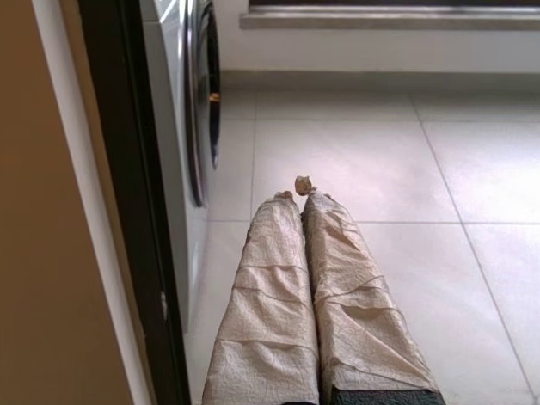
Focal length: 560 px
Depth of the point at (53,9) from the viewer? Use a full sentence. The point at (53,9) is at a depth of 0.477 m.
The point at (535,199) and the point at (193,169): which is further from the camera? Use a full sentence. In this photo, of the point at (535,199) and the point at (193,169), the more distant one is the point at (535,199).
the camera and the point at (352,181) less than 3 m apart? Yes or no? yes
